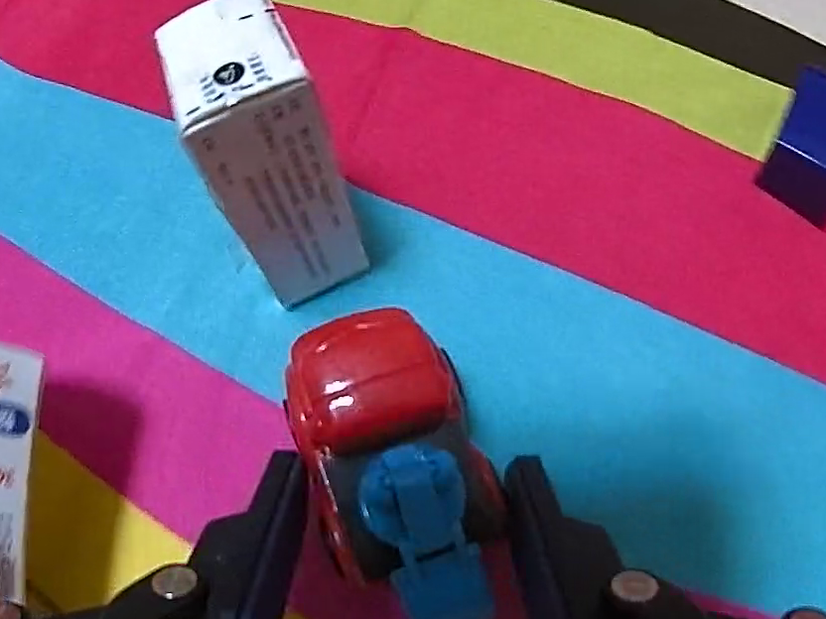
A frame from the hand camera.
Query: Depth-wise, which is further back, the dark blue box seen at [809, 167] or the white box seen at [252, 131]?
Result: Looks like the dark blue box.
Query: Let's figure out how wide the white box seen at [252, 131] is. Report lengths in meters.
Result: Probably around 0.023 meters.
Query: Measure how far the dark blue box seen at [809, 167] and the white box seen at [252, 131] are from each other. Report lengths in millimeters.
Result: Around 149 millimeters.
